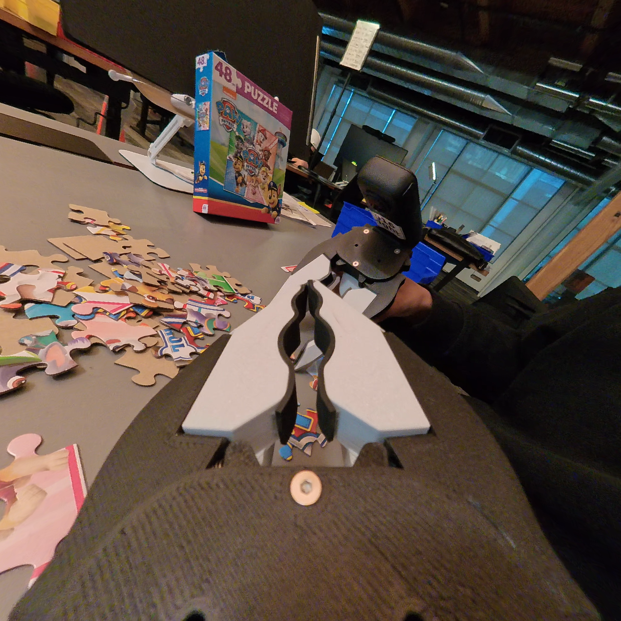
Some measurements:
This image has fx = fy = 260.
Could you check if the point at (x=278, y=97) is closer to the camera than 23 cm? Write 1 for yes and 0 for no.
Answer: 0
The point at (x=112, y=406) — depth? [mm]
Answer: 148
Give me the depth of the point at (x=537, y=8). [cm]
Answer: 276.6
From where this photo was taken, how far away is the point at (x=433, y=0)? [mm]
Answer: 3367
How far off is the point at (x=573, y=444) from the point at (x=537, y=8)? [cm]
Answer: 472.5
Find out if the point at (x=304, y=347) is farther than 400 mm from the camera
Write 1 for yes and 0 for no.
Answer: 0
